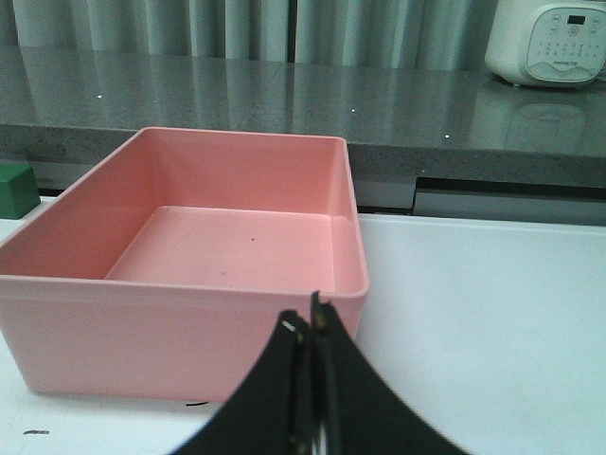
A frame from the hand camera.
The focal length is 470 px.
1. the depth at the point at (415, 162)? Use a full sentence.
Relative to the camera, the point at (415, 162) sits at a depth of 577 mm.
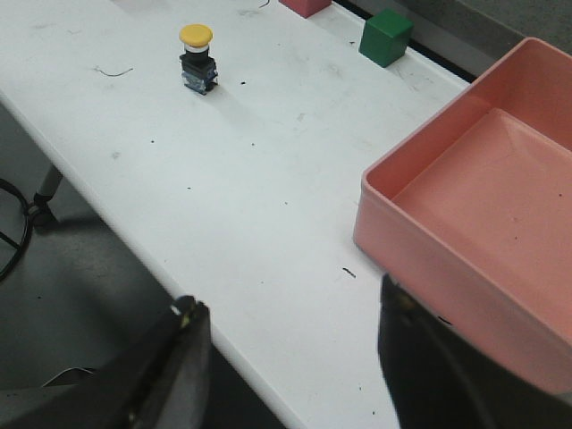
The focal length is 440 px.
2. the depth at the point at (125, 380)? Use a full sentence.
Relative to the camera, the point at (125, 380) sits at a depth of 74 mm.
